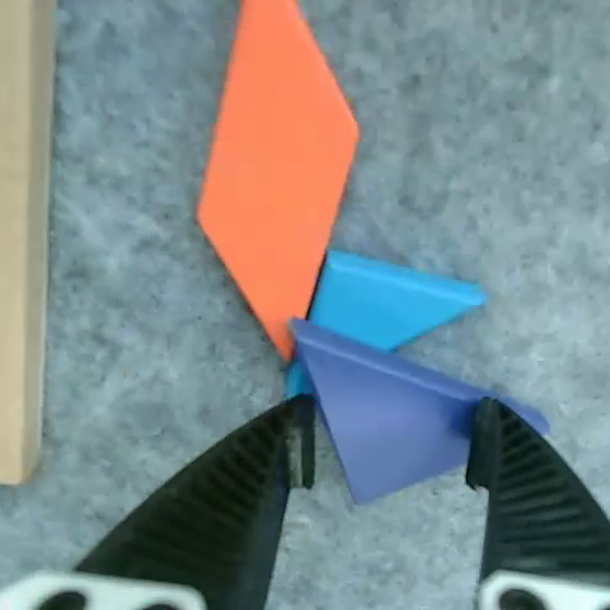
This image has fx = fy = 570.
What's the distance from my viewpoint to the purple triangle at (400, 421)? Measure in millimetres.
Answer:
Somewhere near 120 mm.
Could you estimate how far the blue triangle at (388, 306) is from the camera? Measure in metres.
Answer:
I'd say 0.115 m.
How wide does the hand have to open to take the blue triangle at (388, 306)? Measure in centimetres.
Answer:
That'd be about 1.7 cm.
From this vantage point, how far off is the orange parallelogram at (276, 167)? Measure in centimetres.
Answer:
Roughly 10.5 cm.
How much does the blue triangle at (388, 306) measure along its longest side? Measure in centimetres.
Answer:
close to 2.7 cm
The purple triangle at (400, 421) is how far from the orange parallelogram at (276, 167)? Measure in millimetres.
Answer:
roughly 57 mm
